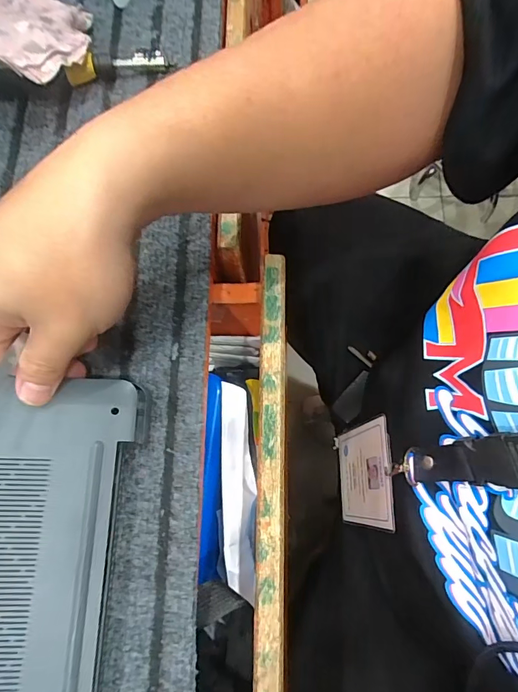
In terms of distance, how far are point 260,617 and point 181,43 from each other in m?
0.456

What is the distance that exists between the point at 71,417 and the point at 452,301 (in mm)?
268

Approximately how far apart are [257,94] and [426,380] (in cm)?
21.9

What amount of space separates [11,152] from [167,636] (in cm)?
38.3

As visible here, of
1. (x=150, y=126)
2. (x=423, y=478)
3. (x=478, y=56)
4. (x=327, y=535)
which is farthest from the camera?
(x=327, y=535)

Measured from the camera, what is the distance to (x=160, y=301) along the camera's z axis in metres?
0.311

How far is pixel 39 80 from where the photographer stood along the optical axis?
34.1 cm

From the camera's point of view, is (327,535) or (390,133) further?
(327,535)

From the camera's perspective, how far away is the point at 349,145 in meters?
0.255

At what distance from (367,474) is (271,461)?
5.86 inches

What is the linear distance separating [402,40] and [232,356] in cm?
24.9

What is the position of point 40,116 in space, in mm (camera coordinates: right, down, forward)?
(-178, -183, 379)

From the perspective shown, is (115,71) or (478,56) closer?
(478,56)

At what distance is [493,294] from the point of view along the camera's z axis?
0.852 feet

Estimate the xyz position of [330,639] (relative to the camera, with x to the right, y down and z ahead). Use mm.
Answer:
(77, 314, 398)

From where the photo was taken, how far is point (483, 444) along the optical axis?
0.796 ft

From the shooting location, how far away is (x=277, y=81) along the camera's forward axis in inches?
8.76

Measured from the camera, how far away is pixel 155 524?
256 mm

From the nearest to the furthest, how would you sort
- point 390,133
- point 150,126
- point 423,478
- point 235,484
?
1. point 150,126
2. point 390,133
3. point 423,478
4. point 235,484

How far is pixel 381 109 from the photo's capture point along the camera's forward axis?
0.247 meters

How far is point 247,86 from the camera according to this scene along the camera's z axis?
0.219 m

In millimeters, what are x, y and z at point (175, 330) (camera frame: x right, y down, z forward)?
(-59, -7, 303)

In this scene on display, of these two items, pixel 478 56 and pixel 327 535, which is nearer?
pixel 478 56
